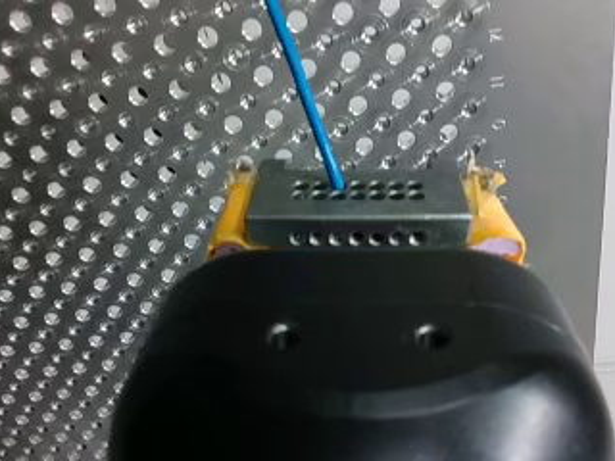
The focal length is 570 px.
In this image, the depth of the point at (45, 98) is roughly 28 centimeters.
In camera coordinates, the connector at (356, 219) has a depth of 12 centimeters.
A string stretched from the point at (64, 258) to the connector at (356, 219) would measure 26 centimeters.
